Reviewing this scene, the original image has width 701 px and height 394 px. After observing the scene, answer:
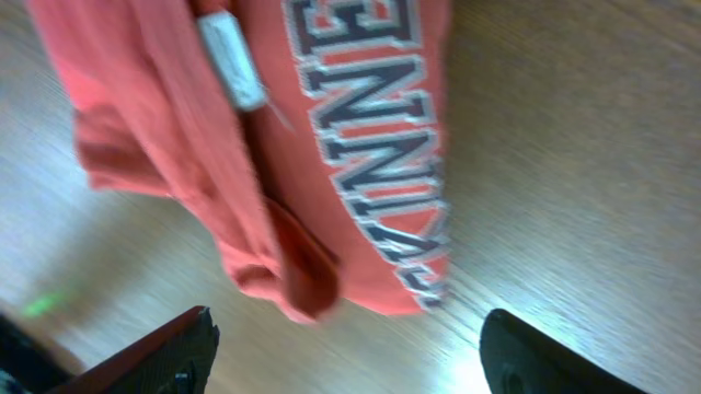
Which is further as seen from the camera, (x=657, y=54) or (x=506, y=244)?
(x=506, y=244)

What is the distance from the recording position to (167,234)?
0.849 feet

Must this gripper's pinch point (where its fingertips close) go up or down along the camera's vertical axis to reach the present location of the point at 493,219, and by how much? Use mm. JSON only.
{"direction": "up", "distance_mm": 23}

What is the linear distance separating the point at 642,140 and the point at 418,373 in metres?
0.175

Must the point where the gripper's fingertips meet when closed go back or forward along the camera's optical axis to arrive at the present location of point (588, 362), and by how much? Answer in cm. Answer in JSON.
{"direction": "back", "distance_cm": 3.0}

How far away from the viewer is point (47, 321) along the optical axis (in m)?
0.351

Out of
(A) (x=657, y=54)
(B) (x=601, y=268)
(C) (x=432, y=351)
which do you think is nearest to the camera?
(A) (x=657, y=54)

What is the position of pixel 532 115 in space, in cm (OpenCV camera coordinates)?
(8.5, -3.7, 16.1)

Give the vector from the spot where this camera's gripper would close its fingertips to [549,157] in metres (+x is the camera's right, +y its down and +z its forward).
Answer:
(0.094, -0.053, 0.069)

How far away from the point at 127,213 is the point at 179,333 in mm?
230

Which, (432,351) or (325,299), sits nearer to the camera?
(325,299)

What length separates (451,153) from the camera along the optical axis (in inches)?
6.98

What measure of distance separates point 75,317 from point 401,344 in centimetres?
31.3

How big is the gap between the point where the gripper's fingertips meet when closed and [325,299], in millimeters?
100

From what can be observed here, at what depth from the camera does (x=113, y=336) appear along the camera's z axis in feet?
1.054

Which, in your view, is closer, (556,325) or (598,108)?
(598,108)

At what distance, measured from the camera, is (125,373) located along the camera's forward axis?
0.194 feet

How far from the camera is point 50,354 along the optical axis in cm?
36.9

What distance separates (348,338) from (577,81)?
0.192m

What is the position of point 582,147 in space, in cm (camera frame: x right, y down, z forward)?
(10.6, -2.2, 15.8)

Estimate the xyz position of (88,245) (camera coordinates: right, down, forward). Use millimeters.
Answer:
(-215, 41, 293)

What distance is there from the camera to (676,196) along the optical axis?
0.153 metres

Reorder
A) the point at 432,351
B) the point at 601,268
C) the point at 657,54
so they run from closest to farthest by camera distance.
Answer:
the point at 657,54 < the point at 601,268 < the point at 432,351

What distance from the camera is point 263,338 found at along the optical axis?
0.852 ft

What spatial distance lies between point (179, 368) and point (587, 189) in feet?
0.576

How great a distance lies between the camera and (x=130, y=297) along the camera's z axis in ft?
0.970

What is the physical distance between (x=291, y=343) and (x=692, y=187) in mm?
238
